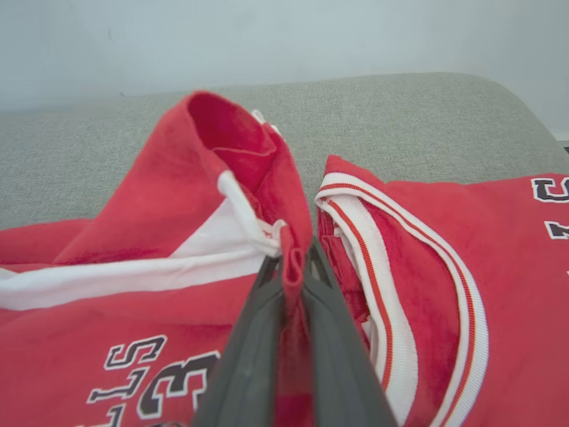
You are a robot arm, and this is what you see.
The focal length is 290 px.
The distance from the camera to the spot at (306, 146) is 0.256 meters.
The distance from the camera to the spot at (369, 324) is 0.137 meters.
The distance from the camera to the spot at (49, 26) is 0.422 meters.
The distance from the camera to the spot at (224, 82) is 0.501 meters.
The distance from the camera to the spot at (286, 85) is 0.336 meters.
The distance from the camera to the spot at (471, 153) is 0.245 meters.
